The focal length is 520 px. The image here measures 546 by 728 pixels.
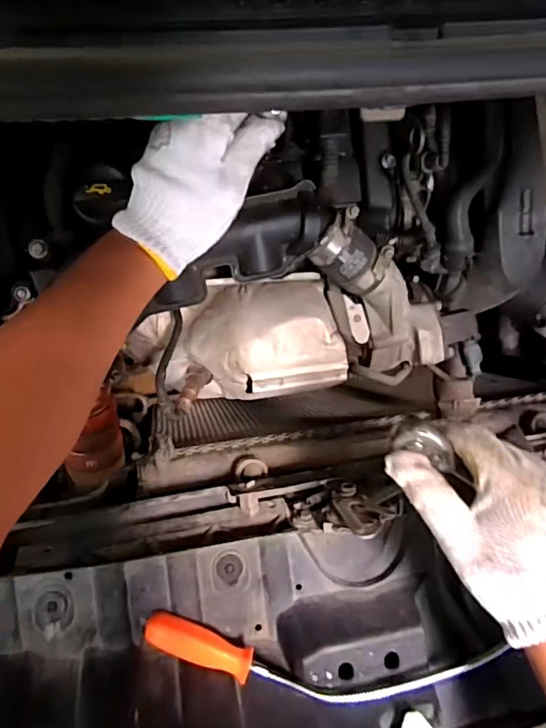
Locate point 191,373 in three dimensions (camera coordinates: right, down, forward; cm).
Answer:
(-9.0, 0.7, 56.0)

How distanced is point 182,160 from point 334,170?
7.46 inches

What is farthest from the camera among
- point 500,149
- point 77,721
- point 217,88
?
point 500,149

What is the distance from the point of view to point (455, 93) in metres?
0.272

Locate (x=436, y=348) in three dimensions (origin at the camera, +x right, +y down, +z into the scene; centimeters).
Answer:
(16.3, -1.9, 53.3)

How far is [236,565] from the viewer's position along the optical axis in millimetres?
468

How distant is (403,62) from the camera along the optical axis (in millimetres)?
261

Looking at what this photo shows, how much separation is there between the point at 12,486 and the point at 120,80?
22.6 centimetres

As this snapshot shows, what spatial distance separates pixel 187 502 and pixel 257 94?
1.287 ft

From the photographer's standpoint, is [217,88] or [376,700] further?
[376,700]

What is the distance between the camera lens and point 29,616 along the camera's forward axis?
0.438 m

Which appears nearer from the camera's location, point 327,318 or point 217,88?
point 217,88

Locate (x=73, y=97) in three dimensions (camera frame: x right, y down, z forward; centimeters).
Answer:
(-10.1, -13.5, 24.6)

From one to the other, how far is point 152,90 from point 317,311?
12.38 inches

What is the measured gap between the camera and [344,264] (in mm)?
484

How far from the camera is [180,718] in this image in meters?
0.425

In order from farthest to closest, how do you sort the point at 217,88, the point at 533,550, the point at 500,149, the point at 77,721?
the point at 500,149, the point at 77,721, the point at 533,550, the point at 217,88

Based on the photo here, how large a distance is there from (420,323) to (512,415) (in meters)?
0.194

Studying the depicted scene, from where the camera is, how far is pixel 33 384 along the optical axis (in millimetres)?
300

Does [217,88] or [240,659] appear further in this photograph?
[240,659]

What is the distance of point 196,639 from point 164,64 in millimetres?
425

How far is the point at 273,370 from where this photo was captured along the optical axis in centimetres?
52.1

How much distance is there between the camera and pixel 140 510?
516mm
